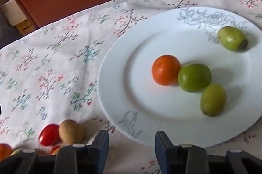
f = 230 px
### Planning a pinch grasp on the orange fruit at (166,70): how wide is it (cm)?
3.0 centimeters

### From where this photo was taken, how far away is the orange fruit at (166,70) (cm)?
22.7 centimeters

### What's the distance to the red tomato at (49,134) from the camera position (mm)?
241 millimeters

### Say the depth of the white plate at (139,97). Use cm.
24.5 centimeters

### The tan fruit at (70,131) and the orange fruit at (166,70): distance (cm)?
11.7 centimeters

